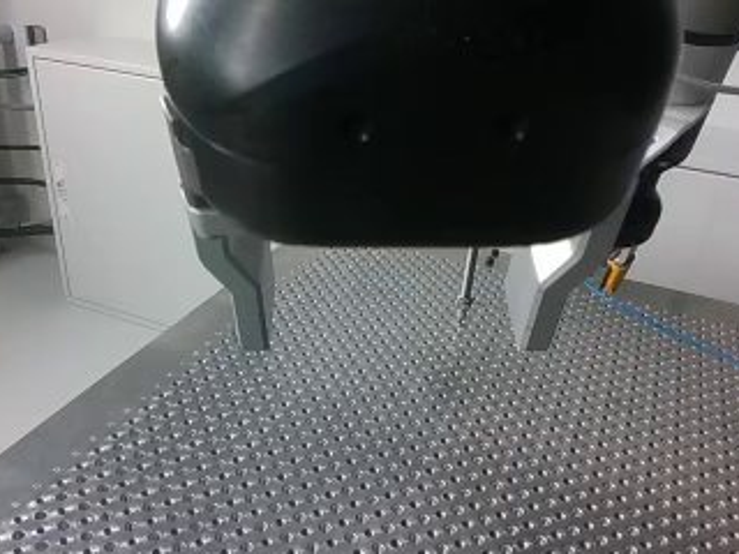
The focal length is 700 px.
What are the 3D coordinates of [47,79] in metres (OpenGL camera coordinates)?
(-0.789, 0.484, -1.713)

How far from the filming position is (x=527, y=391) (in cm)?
65.9

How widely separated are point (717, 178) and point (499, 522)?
0.950m

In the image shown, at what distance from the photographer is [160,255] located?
5.980 feet

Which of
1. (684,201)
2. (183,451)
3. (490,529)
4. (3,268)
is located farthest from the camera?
(3,268)

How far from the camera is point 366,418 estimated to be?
60.3 cm

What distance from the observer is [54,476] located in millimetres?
508

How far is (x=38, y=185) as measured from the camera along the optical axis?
2179mm

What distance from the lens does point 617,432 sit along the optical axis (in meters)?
0.616

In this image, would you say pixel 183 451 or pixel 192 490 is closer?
pixel 192 490

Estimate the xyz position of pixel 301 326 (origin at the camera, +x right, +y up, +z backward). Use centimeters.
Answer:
(-7.1, -5.2, -72.8)

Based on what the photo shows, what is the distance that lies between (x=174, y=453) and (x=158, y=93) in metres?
1.259

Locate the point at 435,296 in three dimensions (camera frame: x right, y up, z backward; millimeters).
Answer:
(76, -23, -813)

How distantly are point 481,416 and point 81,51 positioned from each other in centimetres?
149.5

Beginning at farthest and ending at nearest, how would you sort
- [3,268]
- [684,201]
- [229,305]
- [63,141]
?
[3,268] → [63,141] → [684,201] → [229,305]

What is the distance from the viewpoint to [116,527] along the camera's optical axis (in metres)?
0.473

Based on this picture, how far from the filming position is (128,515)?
48.2cm

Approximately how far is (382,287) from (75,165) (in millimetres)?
1279

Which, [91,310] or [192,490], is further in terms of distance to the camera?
[91,310]

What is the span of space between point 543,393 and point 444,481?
16.4 cm

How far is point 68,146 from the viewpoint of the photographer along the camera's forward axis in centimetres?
177.8

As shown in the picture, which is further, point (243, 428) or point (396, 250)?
point (396, 250)

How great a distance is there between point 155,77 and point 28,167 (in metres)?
0.797
